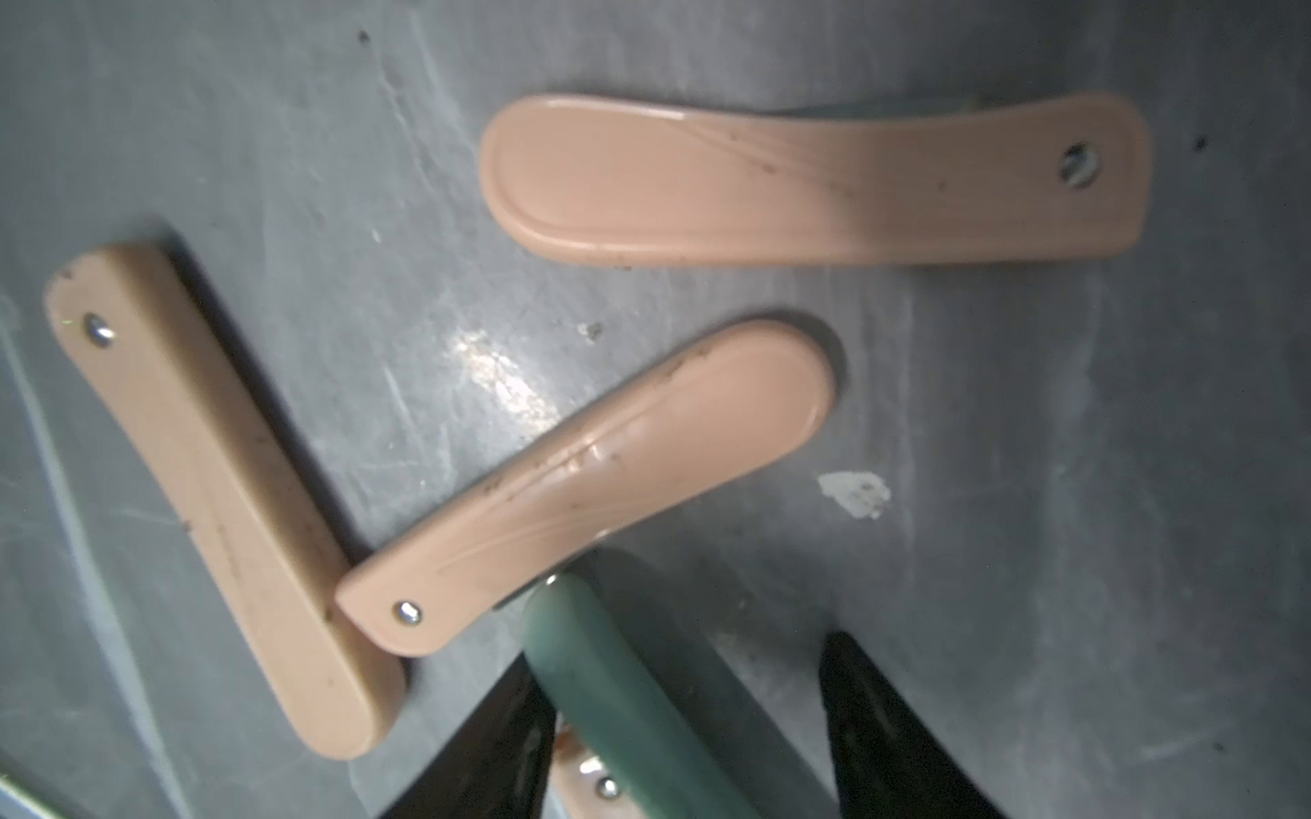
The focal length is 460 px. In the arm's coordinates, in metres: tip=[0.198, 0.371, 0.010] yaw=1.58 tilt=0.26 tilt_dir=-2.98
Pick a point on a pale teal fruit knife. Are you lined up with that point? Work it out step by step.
Pale teal fruit knife: at (603, 682)
Where the gripper would land: (678, 660)
Offset right in the image ~ -0.012 m
Offset up in the image ~ 0.008 m (measured parallel to the ground, though from here the point appears below the landing spot)
Image right, in the arm's axes = (cos(yaw), sin(yaw)) = (cos(1.58), sin(1.58)) = (-0.009, 1.000)
Image up, in the arm's axes = (-sin(yaw), cos(yaw)) = (-1.000, -0.009)
Move = offset right * image right + offset up * image up = -0.012 * (-0.009, 1.000) + 0.008 * (-1.000, -0.009) = (-0.008, -0.012) m
Target = tip + move = (0.198, 0.371) + (-0.008, -0.012) = (0.190, 0.359) m
Distance to move = sqrt((-0.008)**2 + (-0.012)**2) = 0.014 m
Lined up (within 0.02 m)? 0.014 < 0.02, so yes
